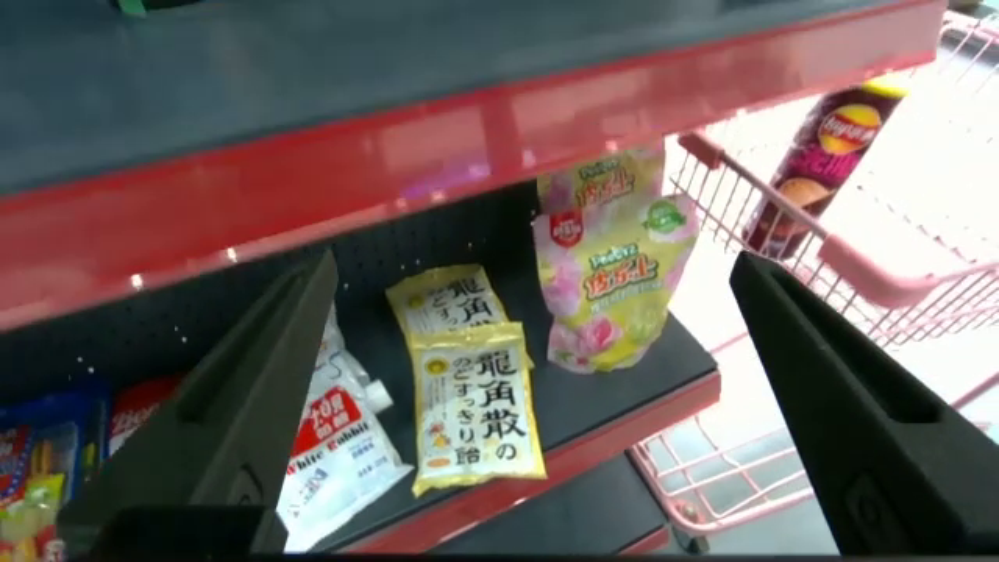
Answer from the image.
Now determine: the cart @ (913, 295) or the yellow bag @ (476, 428), which is farther from the camera? the yellow bag
Would the yellow bag @ (476, 428) go between two walls 3 inches apart? Return a boolean. false
How far does the can lie from the point of view of this shot, in inches? about 19.2 inches
